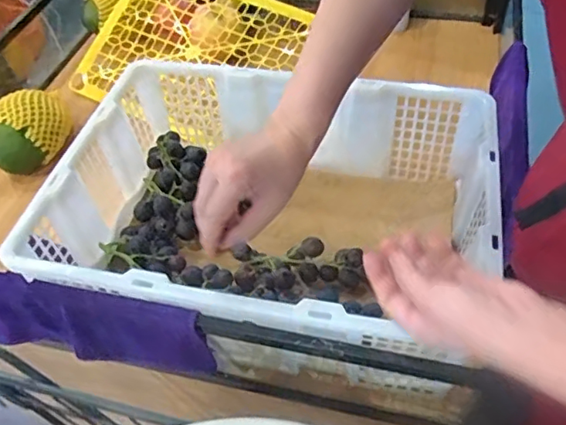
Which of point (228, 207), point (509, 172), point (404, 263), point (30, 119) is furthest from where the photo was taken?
point (30, 119)

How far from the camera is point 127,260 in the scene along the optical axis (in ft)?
2.145

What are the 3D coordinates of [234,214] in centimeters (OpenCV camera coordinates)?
(-4.2, 0.2, 47.8)

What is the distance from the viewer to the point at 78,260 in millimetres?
648

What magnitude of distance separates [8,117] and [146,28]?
0.284m

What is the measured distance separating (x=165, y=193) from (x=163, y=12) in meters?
0.391

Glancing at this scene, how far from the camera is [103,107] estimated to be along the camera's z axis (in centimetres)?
68.1

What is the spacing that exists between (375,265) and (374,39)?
7.75 inches

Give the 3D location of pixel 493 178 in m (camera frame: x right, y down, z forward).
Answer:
(0.219, -0.035, 0.574)

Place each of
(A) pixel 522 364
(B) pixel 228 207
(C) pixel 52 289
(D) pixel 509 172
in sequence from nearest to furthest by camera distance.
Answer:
(A) pixel 522 364 → (B) pixel 228 207 → (C) pixel 52 289 → (D) pixel 509 172

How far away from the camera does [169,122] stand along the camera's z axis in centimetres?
77.3

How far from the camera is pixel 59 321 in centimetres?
59.5

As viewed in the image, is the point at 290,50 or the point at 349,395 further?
the point at 290,50

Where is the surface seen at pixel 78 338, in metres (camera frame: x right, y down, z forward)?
(-0.215, 0.133, 0.593)

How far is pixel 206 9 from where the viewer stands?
93.4cm

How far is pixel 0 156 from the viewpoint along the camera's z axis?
820mm

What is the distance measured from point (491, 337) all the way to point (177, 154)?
528mm

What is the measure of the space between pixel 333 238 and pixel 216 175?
0.970 feet

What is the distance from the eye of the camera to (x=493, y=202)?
1.849 ft

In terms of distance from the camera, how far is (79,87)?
952mm

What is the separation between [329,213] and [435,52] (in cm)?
43.9

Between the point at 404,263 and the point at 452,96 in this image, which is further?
the point at 452,96

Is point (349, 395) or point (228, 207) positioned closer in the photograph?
point (228, 207)
